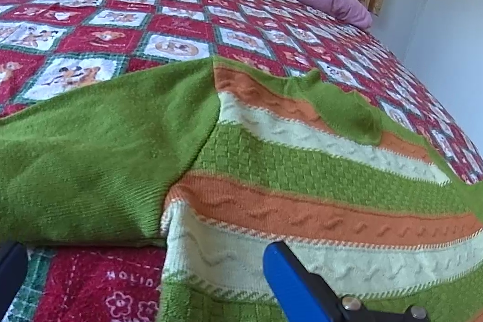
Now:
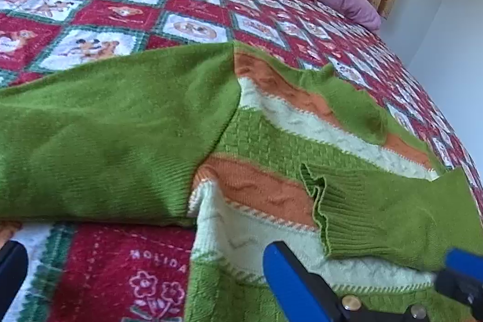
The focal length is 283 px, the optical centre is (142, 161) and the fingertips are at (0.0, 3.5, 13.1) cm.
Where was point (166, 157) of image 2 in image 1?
[138, 179]
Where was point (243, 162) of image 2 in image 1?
[221, 177]
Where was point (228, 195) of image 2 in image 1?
[203, 212]
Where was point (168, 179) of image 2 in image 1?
[139, 201]
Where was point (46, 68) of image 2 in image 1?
[30, 99]
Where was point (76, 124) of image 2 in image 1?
[51, 153]
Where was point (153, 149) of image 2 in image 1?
[125, 172]
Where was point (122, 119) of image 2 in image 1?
[98, 145]
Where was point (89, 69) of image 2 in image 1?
[69, 97]
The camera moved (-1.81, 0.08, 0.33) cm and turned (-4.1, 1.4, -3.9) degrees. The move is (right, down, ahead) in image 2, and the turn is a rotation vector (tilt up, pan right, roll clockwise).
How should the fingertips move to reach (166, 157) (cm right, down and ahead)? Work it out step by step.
In image 1: (138, 179)
Lens distortion: small
With the camera's turn undone = (138, 179) rotated by (4.1, -1.4, 3.9) degrees = (131, 158)
Parallax in x = 131 - 166 = -35 px
Pixels from centre = 131 - 142 = -11 px
Depth = (focal length · move right - pixels from centre · move ahead) / parallax = (283 · (-1.81) - (-11) · 0.33) / (-35) = (-512.23 - (-3.63)) / (-35) = -508.6 / (-35) = 14.5 cm
Right of the camera = (x - centre x) · depth / focal length = (166 - 142) · 14.5 / 283 = 1.2 cm
Down from the camera = (y - centre y) · depth / focal length = (157 - 161) · 14.5 / 283 = -0.2 cm
From the fingertips = (right, down, depth) - fingertips = (1.2, -0.2, 14.5) - (0.0, 3.5, 13.1) = (1.2, -3.7, 1.4) cm
Between the fingers? no
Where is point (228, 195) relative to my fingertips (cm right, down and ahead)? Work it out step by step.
In image 1: (203, 212)
Lens distortion: small
With the camera's turn undone = (203, 212) rotated by (4.1, -1.4, 3.9) degrees = (192, 195)
Parallax in x = 192 - 228 = -36 px
Pixels from centre = 192 - 142 = 50 px
Depth = (focal length · move right - pixels from centre · move ahead) / parallax = (283 · (-1.81) - 50 · 0.33) / (-36) = (-512.23 - 16.5) / (-36) = -528.73 / (-36) = 14.7 cm
Right of the camera = (x - centre x) · depth / focal length = (228 - 142) · 14.7 / 283 = 4.5 cm
Down from the camera = (y - centre y) · depth / focal length = (195 - 161) · 14.7 / 283 = 1.8 cm
From the fingertips = (right, down, depth) - fingertips = (4.5, 1.8, 14.7) - (0.0, 3.5, 13.1) = (4.5, -1.7, 1.6) cm
Between the fingers? no
